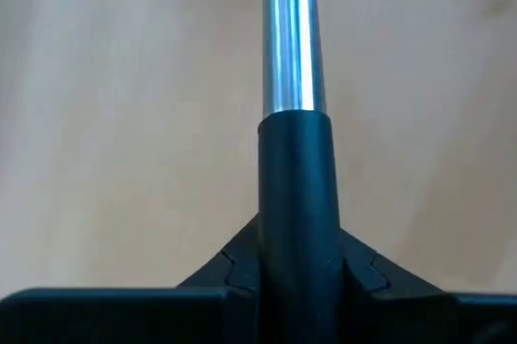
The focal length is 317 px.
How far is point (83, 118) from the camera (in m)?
0.182
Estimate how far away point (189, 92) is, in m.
0.171
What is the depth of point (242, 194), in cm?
17.1
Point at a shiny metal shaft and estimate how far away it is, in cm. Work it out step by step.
Position in the image: (291, 52)
Edge pixels: (263, 55), (320, 53)
Size in pixels = √((320 − 263)² + (55 − 53)²) = 57 px
Actual size ≈ 1.6 cm
Depth = focal length × actual size ÷ size in pixels = 317 × 1.6 ÷ 57 = 8.9 cm
